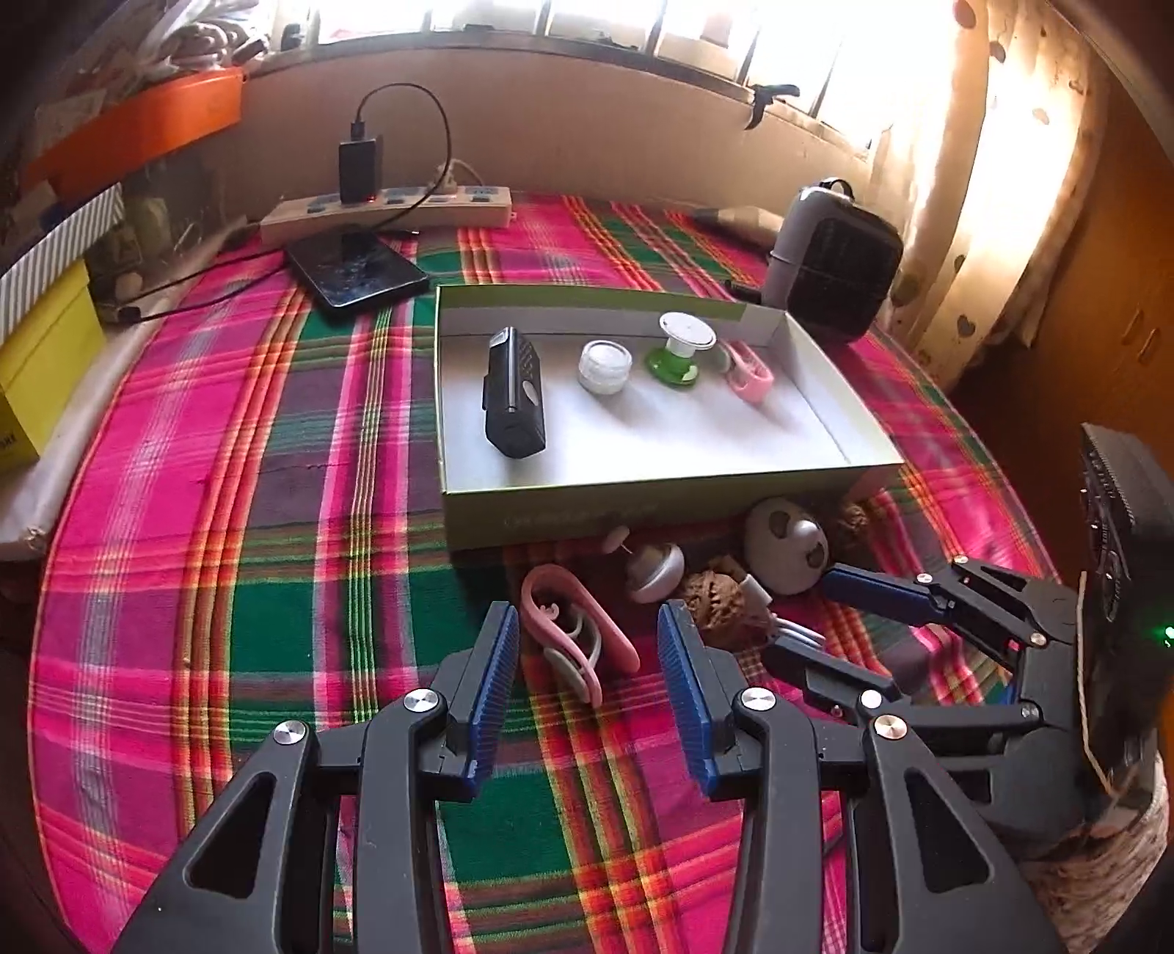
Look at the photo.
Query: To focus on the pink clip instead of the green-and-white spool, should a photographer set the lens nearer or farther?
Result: nearer
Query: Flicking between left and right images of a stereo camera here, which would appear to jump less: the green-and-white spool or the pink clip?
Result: the green-and-white spool
